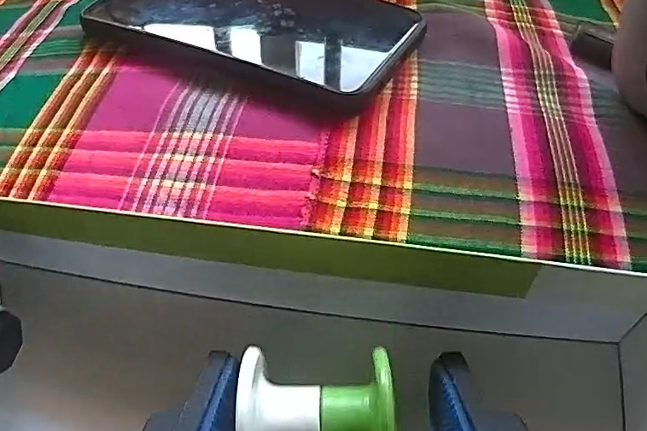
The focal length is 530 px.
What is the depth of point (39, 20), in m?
0.26
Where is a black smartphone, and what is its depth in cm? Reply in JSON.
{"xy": [322, 44], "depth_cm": 20.4}
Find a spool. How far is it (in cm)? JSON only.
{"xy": [283, 426], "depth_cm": 10.2}
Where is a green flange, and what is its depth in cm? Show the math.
Position in the image: (355, 414)
Opposite edges: (319, 419), (395, 419)
Size in the image = 395 - 319 = 76 px
True size ≈ 1.5 cm
Depth = focal length × true size / size in the image = 530 × 1.5 / 76 = 10.5 cm
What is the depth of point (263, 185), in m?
0.17
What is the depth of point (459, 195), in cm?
16.8
